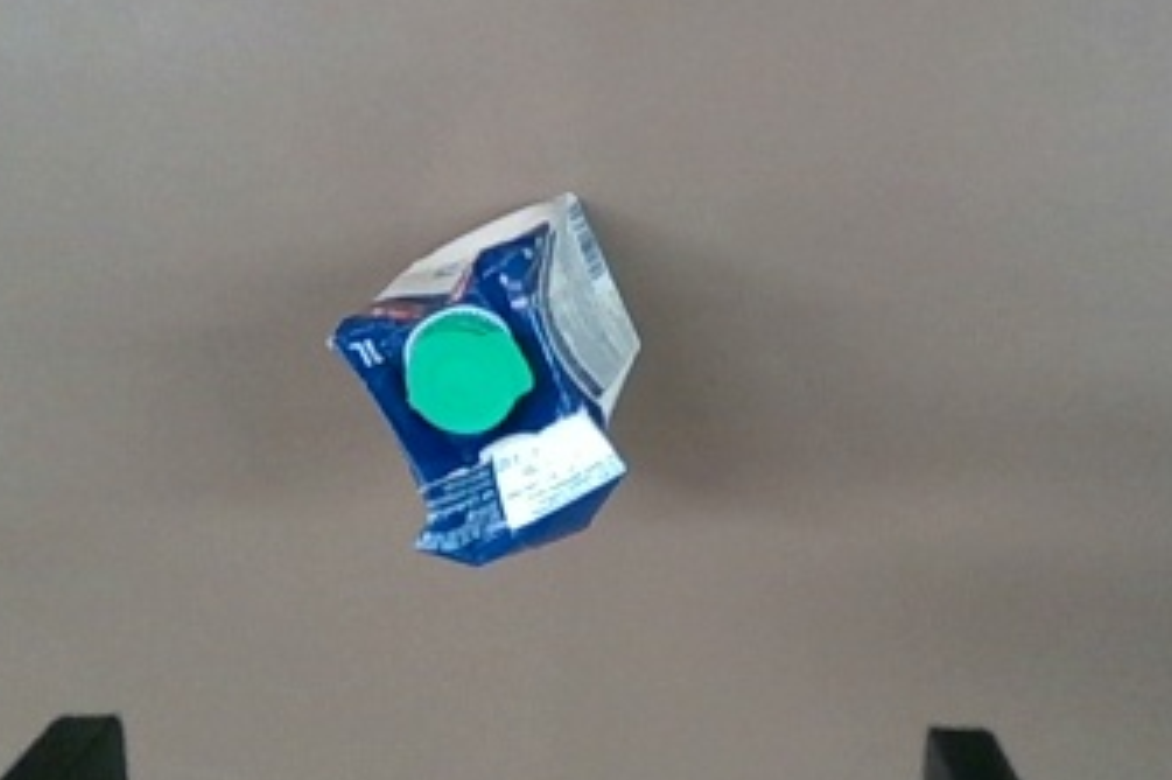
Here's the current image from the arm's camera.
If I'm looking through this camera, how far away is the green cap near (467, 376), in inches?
15.3in.

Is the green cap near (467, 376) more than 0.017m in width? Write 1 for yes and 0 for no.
1

